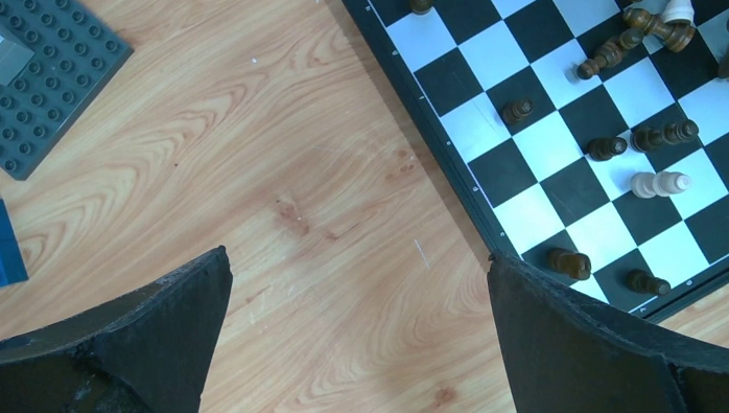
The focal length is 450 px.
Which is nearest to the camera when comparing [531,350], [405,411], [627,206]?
[531,350]

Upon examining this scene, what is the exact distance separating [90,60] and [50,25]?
0.119 feet

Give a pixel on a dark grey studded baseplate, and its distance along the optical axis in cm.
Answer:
(18, 88), 32.2 cm

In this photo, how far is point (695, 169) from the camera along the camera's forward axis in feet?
0.987

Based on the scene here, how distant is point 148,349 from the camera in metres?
0.091

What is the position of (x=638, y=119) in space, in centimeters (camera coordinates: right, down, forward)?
(18.4, -5.8, 30.1)

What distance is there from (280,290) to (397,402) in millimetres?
117

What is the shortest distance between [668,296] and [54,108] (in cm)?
44.7

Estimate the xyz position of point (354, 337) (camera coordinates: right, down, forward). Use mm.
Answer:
(-7, 95, 327)

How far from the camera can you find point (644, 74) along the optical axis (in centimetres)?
30.1

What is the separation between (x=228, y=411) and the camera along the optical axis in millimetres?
330

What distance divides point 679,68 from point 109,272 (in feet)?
1.395

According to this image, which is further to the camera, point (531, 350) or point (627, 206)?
point (627, 206)

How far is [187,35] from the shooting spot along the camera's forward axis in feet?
1.080

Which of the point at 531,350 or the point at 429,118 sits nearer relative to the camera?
the point at 531,350

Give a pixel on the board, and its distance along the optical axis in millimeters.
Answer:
[553,143], 303 millimeters

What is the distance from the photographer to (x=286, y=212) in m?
0.328

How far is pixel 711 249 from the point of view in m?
0.301

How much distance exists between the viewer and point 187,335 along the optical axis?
111 mm
